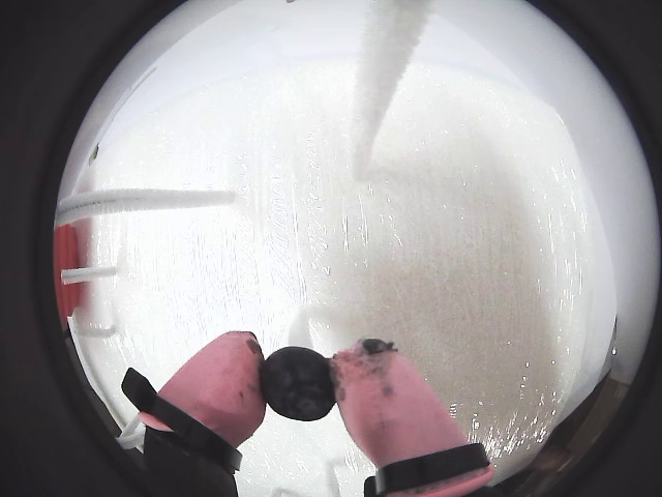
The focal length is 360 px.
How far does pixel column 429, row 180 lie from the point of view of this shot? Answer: roughly 155 millimeters
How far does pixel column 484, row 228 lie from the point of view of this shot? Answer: roughly 151 millimeters
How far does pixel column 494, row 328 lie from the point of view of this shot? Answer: roughly 151 millimeters
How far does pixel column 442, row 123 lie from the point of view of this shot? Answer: roughly 155 millimeters
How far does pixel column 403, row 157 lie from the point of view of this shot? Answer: roughly 157 millimeters
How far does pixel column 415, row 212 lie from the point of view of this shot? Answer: roughly 155 millimeters
